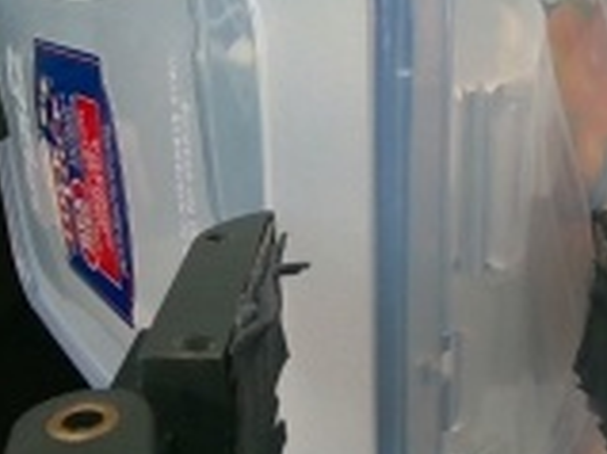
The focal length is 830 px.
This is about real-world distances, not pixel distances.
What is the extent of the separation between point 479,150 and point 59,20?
144 mm

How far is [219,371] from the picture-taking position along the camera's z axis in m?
0.07

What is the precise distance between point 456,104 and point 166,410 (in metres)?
0.04

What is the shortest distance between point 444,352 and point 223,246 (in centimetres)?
2.8

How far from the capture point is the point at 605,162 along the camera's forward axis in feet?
0.34

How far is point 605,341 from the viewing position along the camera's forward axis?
0.308ft

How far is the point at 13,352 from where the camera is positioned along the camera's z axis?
1.29 metres

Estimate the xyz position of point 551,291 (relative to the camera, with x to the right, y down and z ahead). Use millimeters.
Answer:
(30, 8, 98)

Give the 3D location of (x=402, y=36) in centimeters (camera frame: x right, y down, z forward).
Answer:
(1.0, -1.9, 8.1)

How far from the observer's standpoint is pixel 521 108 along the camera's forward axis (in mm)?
85

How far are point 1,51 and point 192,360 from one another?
195 millimetres

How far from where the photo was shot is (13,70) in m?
0.24

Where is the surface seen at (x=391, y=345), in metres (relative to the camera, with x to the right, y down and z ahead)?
(0.010, 0.013, 0.090)

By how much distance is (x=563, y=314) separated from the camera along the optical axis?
10.1 centimetres

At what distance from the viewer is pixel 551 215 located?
96 mm

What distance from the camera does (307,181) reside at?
0.347 ft
